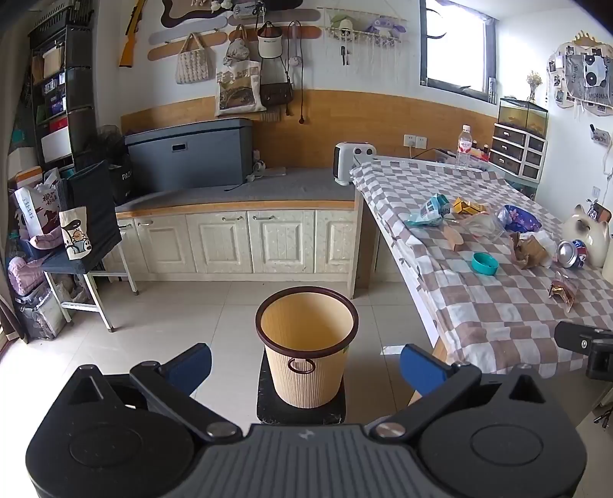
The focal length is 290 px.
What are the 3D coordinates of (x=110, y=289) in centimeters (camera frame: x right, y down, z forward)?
(-130.3, 6.1, 158.8)

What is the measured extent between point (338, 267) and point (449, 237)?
1109 millimetres

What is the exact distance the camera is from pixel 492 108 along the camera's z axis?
59.15 inches

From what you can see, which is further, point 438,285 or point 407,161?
point 407,161

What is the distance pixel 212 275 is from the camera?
1638 mm

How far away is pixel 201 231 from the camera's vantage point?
1.471 m

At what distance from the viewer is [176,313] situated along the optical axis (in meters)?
1.427

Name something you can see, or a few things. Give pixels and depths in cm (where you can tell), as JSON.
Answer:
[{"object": "checkered table", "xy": [479, 307], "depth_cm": 33.6}, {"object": "beige trash bin", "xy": [307, 345]}]

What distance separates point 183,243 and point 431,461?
165.3 centimetres

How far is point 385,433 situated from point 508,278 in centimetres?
46.1

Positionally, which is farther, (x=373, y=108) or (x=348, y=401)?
(x=373, y=108)

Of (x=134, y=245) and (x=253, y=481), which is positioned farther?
(x=134, y=245)

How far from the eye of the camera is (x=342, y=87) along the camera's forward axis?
4.946 ft

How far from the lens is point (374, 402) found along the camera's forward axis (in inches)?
39.90

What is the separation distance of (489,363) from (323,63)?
1.854 m

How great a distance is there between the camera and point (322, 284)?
1630 millimetres

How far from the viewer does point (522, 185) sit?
1.287m

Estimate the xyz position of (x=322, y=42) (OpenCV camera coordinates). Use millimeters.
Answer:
(98, -1486, 1329)
